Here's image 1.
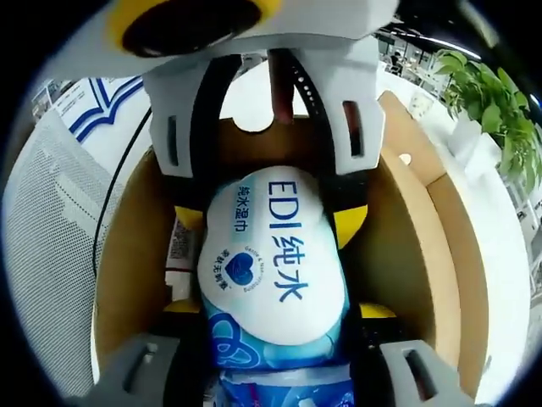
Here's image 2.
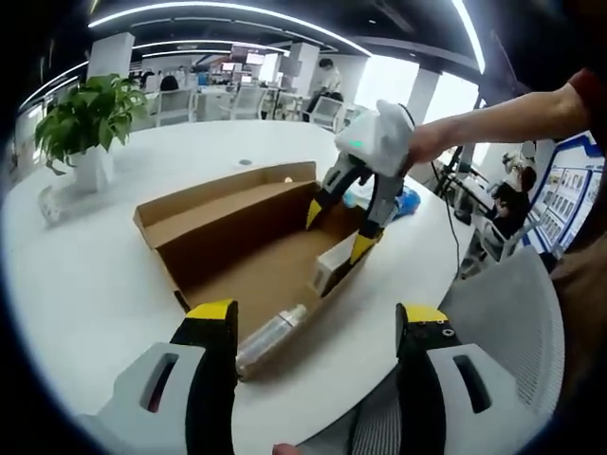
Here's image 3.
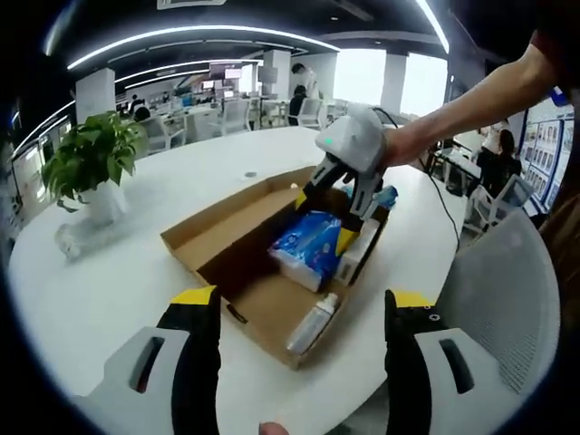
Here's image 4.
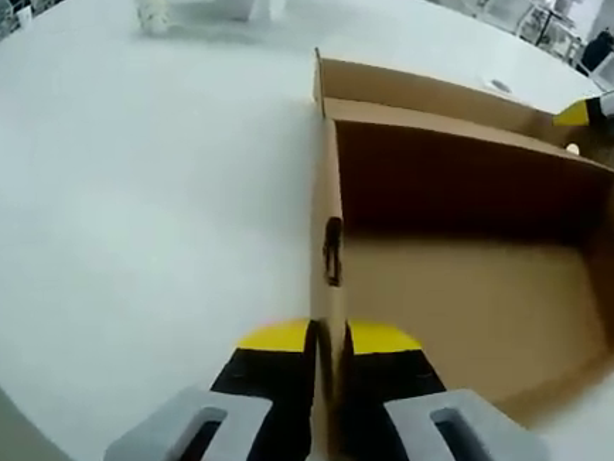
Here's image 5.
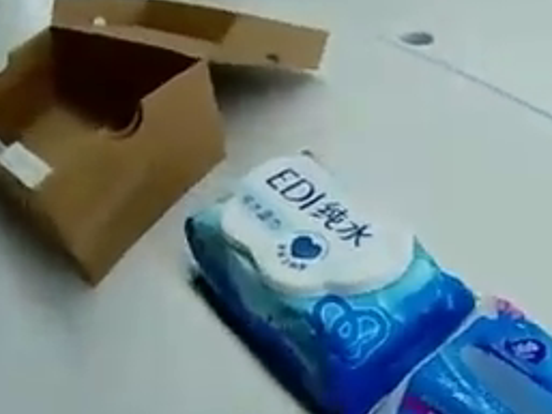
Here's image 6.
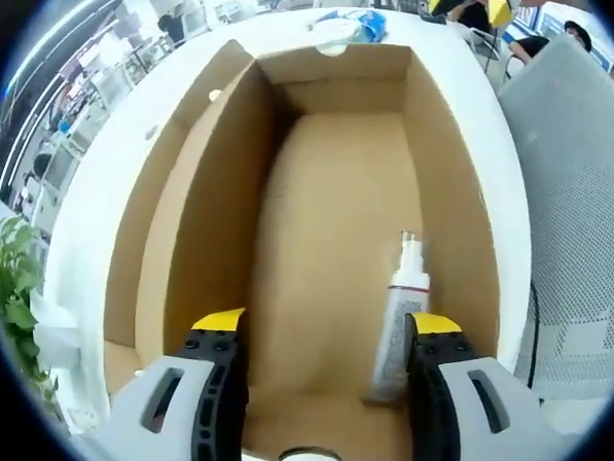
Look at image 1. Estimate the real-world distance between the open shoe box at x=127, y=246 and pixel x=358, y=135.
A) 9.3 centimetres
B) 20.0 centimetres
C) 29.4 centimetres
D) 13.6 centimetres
D
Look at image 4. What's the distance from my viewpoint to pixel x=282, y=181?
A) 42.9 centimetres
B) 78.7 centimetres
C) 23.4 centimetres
C
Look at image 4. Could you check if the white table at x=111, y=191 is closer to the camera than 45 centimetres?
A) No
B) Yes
B
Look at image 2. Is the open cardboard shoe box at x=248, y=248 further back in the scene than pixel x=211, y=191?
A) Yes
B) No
B
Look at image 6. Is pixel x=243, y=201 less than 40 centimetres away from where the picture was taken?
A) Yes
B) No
A
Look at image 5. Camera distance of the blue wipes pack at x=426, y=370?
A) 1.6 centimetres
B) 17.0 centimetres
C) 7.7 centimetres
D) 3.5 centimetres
B
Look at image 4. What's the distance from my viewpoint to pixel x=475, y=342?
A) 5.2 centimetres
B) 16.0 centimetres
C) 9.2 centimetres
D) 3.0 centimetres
B
